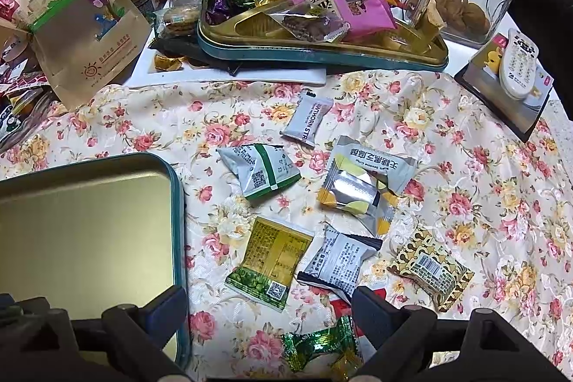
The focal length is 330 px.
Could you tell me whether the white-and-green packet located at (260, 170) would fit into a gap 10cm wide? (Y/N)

Y

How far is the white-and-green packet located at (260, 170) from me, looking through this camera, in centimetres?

26.6cm

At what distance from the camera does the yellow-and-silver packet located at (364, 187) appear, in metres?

0.269m

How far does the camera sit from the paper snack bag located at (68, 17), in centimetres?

26.6cm

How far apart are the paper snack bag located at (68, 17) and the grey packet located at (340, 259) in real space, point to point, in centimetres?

38.3cm

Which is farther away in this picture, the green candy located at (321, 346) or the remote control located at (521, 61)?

the remote control

